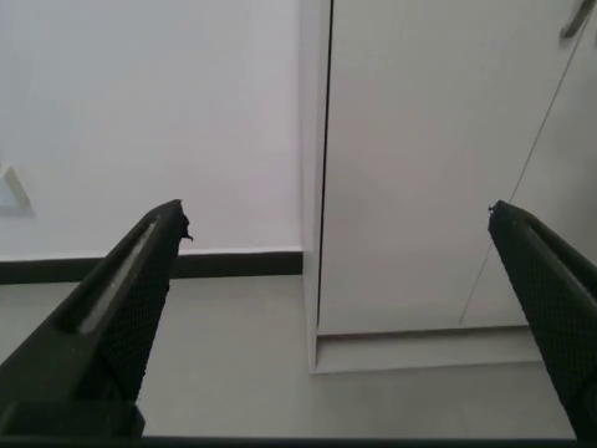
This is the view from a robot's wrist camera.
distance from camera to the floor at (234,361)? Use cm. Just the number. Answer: 73.1
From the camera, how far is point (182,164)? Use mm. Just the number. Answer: 697
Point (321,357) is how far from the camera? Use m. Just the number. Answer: 0.719
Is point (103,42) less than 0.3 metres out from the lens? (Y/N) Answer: N
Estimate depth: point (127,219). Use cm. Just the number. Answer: 75.9
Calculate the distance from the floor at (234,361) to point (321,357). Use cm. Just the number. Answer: 15.8
